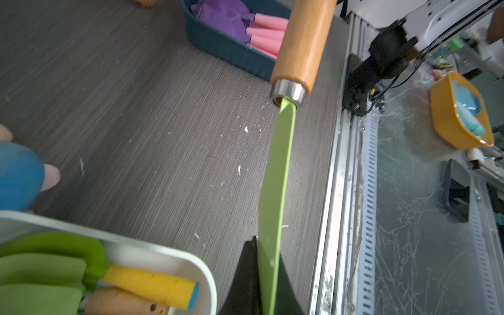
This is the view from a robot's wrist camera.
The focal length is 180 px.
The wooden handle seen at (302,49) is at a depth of 8.4 cm.
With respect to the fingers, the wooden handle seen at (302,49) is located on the right.
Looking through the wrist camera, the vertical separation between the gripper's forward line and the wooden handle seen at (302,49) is 9.1 cm up.
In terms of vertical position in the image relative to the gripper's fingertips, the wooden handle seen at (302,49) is further up.
